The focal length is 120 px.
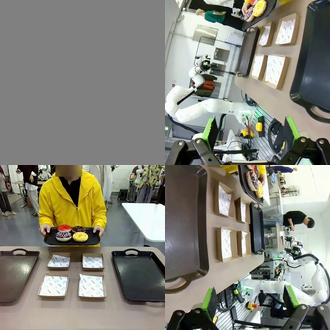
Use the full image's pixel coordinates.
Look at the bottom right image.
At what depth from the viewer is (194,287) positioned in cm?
37.2

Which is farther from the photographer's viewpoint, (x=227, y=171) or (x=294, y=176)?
(x=294, y=176)

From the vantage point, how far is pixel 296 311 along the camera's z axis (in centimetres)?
8.4

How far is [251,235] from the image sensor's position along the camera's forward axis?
0.868 metres

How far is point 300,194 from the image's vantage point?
3.933 meters

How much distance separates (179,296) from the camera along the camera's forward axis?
0.307 metres

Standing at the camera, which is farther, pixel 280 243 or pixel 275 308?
pixel 275 308

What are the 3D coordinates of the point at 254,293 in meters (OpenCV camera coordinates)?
(0.057, 0.403, 1.034)

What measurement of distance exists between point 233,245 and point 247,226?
0.863 feet

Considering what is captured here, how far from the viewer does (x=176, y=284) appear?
301 mm

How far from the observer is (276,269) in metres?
2.635

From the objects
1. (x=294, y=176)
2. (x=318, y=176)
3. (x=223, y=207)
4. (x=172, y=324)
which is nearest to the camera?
(x=172, y=324)

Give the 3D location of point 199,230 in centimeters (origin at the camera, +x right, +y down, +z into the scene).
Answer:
(-16.2, -5.8, 39.7)

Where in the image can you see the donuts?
[253,178]

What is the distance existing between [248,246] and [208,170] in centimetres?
52.5

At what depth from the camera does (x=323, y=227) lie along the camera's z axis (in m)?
3.902

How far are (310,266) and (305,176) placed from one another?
333.9 centimetres

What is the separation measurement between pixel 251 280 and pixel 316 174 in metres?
4.810
